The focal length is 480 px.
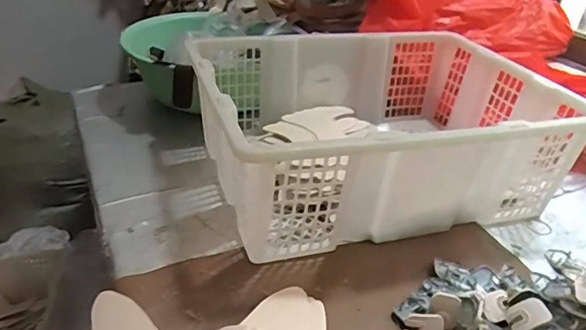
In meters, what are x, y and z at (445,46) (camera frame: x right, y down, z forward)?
(0.268, -0.209, 0.843)

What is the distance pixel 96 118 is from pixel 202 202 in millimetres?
296

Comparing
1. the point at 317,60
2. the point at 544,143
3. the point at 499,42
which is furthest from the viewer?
the point at 499,42

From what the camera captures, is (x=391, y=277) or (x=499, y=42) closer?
(x=391, y=277)

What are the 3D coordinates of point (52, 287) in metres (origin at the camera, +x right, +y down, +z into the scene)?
(-0.606, 0.309, 1.192)

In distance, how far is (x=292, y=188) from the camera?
0.488 meters

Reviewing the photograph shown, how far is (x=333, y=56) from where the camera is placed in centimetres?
77.8

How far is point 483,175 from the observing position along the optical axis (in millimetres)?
581

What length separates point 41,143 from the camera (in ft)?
4.314

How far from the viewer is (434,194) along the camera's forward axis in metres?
0.561

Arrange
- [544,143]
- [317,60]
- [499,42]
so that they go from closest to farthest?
[544,143]
[317,60]
[499,42]

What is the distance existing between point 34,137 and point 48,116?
0.076 metres

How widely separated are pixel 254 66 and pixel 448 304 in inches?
17.82

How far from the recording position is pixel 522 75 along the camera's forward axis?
0.685 m

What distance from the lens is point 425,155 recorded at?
0.512 meters

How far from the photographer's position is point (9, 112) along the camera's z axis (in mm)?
1403

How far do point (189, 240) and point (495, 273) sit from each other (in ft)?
1.170

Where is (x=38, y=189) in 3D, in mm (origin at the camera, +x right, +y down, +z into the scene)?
(-709, 68, 1316)

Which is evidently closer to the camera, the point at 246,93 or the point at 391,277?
the point at 391,277

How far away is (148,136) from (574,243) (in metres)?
0.641

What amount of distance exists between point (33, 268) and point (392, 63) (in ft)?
3.188

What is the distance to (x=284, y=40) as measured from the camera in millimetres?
740

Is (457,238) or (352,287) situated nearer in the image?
(352,287)
